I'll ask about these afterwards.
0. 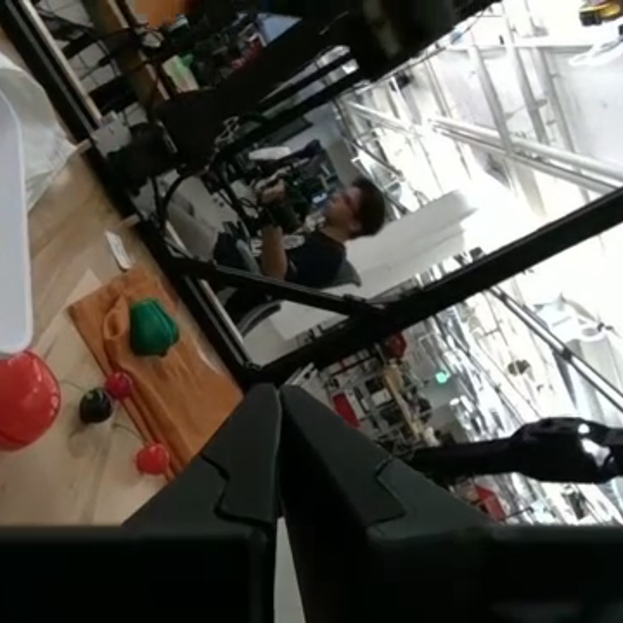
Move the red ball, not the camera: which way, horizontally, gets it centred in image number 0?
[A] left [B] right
[B]
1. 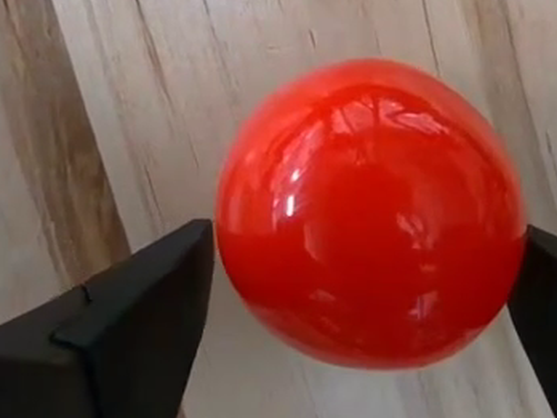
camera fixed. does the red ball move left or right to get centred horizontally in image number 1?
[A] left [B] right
[A]
